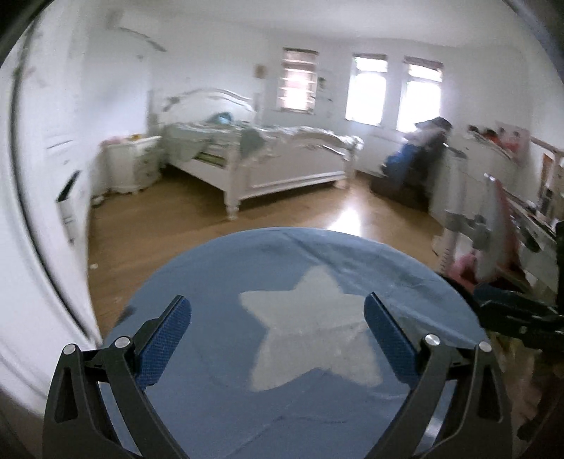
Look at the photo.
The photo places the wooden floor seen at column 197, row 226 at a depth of 1.55 m.
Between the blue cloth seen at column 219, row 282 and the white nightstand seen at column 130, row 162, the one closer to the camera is the blue cloth.
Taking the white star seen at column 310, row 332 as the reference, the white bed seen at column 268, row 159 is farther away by 1.41 m.
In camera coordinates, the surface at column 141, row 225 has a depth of 1.50 m.
